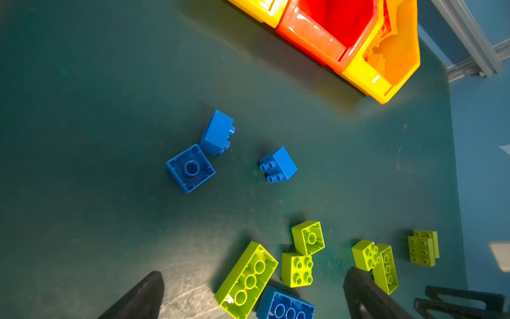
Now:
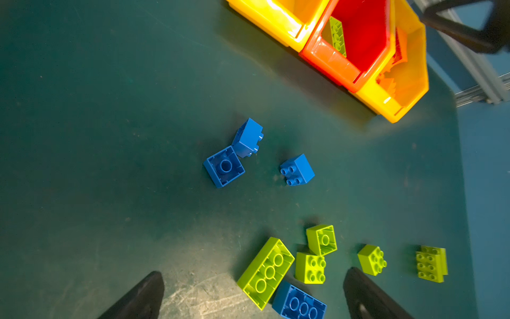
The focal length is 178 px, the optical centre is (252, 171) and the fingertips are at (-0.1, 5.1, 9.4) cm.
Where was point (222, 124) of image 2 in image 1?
[187, 118]
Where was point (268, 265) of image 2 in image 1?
[248, 273]
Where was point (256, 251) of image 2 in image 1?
[236, 258]
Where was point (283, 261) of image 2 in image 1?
[265, 267]
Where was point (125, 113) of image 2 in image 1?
[61, 114]
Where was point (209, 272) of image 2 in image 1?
[182, 288]
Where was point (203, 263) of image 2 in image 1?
[174, 279]
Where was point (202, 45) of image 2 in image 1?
[157, 25]
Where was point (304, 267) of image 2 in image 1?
[289, 270]
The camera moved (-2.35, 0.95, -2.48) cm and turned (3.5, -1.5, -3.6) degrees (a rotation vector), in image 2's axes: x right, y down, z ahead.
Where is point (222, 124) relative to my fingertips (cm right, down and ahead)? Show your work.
In image 1: (187, 118)
Lens distortion: small
Corrected for the turn = (187, 118) rotated by (-3.5, 1.5, 3.6) degrees = (196, 126)
Shift in x = 196 - 222 = -26 px
Pixels from centre = 196 - 252 = -56 px
Depth = (focal length · move right - pixels from centre · move ahead) / shift = (178 · (-2.35) - (-56) · (-2.48)) / (-26) = (-418.3 - 138.88) / (-26) = -557.18 / (-26) = 21.4 cm
Right of the camera ≈ -3.6 cm
Down from the camera ≈ -5.4 cm
Offset = (right, down, depth) - fingertips = (-3.6, -5.4, 21.4) - (-0.1, 5.1, 9.4) = (-3.5, -10.5, 12.0) cm
Would closing now pinch that exact spot? no
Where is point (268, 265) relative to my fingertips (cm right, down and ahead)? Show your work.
In image 1: (248, 273)
Lens distortion: small
Corrected for the turn = (248, 273) rotated by (-3.5, 1.5, 3.6) degrees = (246, 288)
Shift in y = 288 - 265 = 23 px
Pixels from centre = 288 - 171 = 117 px
Depth = (focal length · move down - pixels from centre · move ahead) / shift = (178 · 0.95 - 117 · (-2.48)) / 23 = (169.1 - (-290.16)) / 23 = 459.26 / 23 = 20.0 cm
Right of the camera ≈ 1.8 cm
Down from the camera ≈ 9.7 cm
Offset = (right, down, depth) - fingertips = (1.8, 9.7, 20.0) - (-0.1, 5.1, 9.4) = (1.9, 4.6, 10.6) cm
Would closing now pinch that exact spot? no
